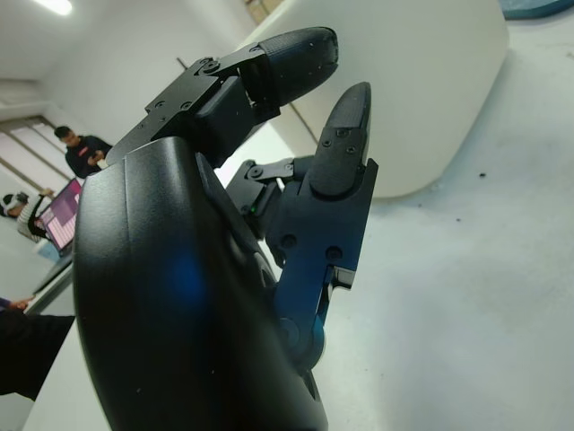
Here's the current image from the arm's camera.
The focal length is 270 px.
Operator: How far is the point at (559, 295) from me, looking through this camera? Roughly is fine. Tell me briefly.
Robot: Maybe 11 cm.
Operator: Between the point at (556, 252) and the point at (430, 180), how much farther out is the latter? Roughly is fine. Tell me briefly.
Robot: Something like 6 cm.
Operator: Need depth of the point at (509, 297) from the camera. Roughly is fine. Tell me briefly.
Robot: About 12 cm from the camera.
Operator: Estimate the true distance between the point at (509, 297) and the point at (556, 252). Roughly is fine. Tell me briefly.
Robot: 3 cm or so.
Operator: For this photo, is the point at (355, 373) or the point at (421, 72) closer to the camera? Tell me briefly.
Robot: The point at (355, 373) sits closer.
Operator: Estimate how far from the lens the point at (500, 34) is. Roughly is fine. Tell me briefly.
Robot: It's 19 cm away.
Operator: Determine the distance from the point at (500, 34) to the point at (355, 373). Roughly is fine. Tell me briefly.
Robot: About 25 cm apart.
